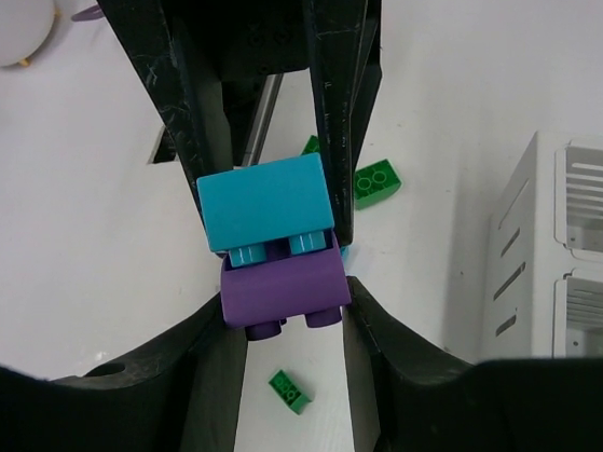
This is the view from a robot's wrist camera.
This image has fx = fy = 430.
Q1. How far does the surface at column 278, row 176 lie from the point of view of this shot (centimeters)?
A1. Measured from the camera, the surface at column 278, row 176 is 10.6 cm away.

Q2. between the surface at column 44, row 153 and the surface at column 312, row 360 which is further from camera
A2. For the surface at column 44, row 153 versus the surface at column 312, row 360, the deeper object is the surface at column 44, row 153.

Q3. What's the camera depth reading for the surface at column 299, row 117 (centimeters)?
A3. The distance between the lens and the surface at column 299, row 117 is 47.7 cm.

